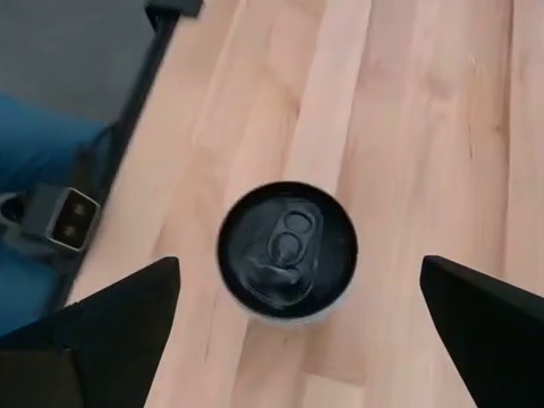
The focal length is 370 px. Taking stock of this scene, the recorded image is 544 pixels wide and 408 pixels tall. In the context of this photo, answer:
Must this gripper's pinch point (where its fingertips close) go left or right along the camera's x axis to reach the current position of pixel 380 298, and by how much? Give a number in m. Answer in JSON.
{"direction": "right", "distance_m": 0.073}

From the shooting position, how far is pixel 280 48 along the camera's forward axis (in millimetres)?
370

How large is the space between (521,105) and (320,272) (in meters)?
0.30

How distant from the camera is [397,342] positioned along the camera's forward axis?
0.27 meters

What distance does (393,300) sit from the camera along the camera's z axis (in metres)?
0.28

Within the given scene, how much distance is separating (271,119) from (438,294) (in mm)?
268

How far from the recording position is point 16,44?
57.71 inches

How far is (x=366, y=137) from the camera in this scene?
0.33m

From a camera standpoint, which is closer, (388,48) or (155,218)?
(155,218)

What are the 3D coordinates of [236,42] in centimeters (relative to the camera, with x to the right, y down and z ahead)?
(-3.7, -16.6, 37.7)

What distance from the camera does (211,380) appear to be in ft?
0.88

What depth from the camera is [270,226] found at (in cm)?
14.7

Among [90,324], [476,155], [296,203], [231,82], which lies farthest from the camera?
[231,82]

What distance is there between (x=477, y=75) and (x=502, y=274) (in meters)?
0.19

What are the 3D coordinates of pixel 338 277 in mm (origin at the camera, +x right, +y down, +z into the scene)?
(25, 28, 139)

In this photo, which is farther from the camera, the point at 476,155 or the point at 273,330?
the point at 476,155

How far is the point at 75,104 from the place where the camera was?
1341 mm

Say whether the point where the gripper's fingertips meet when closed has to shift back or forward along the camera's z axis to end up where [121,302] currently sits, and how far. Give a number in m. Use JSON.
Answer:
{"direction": "back", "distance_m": 0.036}

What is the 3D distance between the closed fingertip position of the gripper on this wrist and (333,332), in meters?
0.19

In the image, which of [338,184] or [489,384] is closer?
[489,384]

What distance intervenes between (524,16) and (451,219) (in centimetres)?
23.2

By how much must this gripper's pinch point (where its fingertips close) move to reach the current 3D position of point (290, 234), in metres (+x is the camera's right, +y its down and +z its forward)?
(-0.003, -0.007, 0.036)

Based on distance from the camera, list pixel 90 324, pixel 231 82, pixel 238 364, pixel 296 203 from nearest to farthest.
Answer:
pixel 90 324
pixel 296 203
pixel 238 364
pixel 231 82

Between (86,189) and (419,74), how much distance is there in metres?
0.32

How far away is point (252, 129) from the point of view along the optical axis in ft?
1.12

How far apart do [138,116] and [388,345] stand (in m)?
0.30

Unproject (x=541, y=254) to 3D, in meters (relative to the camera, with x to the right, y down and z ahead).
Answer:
(0.209, 0.039, 0.282)
